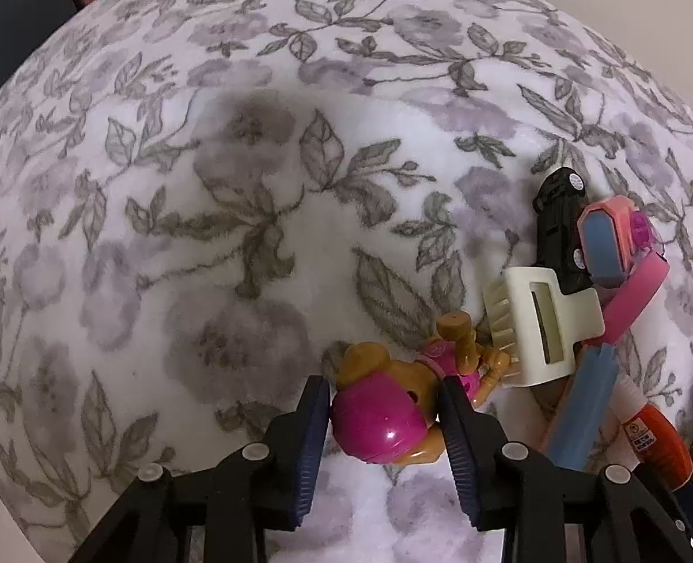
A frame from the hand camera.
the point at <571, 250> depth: 14.2 centimetres.
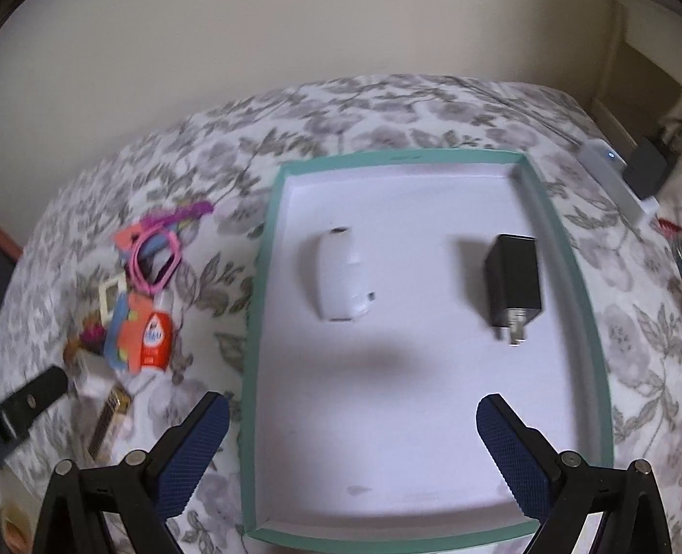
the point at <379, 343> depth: 19.7 centimetres.
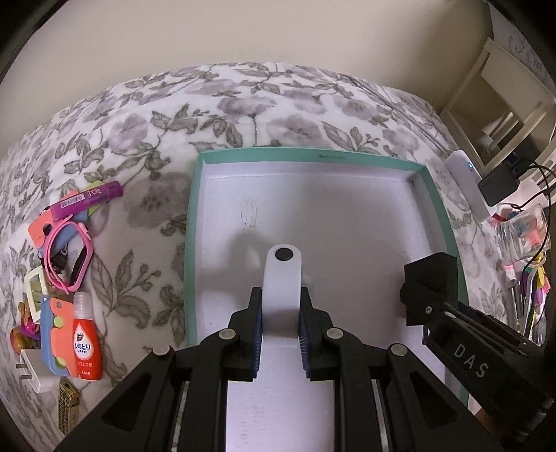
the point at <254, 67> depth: 27.3 centimetres.
